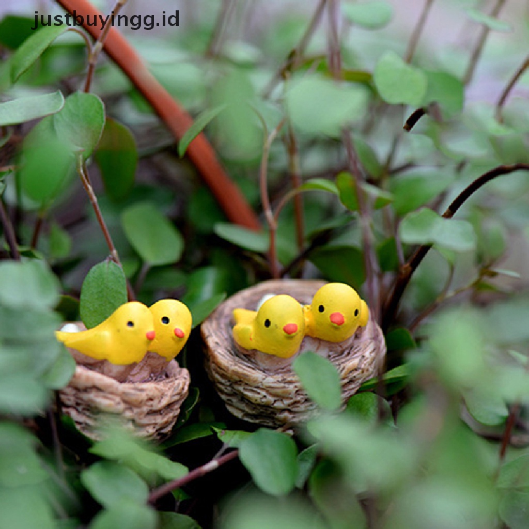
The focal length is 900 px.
Width of the yellow bird figurine near (115, 336) please. In mm, please. Roughly is fine.
8 mm

Width of the miniature bird nest near (274, 374) please. In mm, please. Roughly is fine.
32 mm

how long is the green leaf near (324, 105)
In mm, please. Roughly is fine.
11 mm

Given the twig near (364, 228) and the green leaf near (324, 105), return the one closer to the camera.
the green leaf

